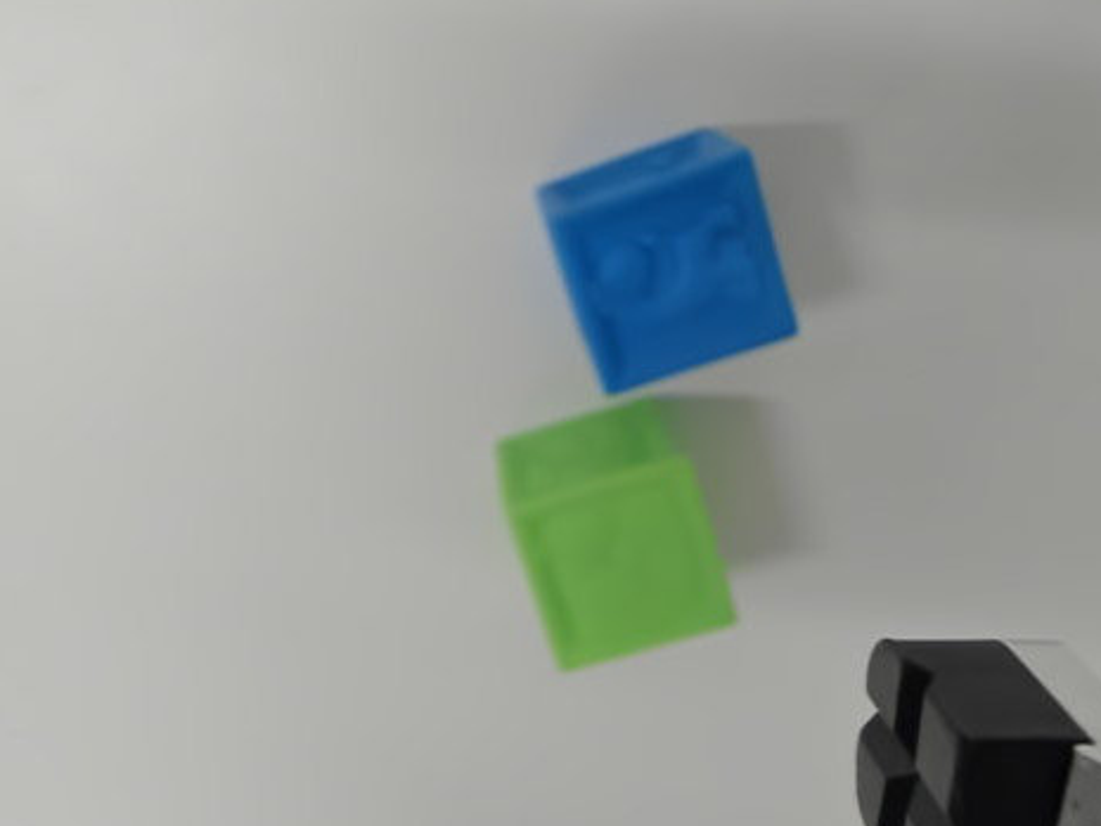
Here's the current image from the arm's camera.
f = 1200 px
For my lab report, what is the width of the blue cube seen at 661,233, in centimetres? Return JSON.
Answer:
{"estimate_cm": 5.4}
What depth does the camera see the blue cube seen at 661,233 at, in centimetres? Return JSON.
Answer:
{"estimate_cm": 32.1}
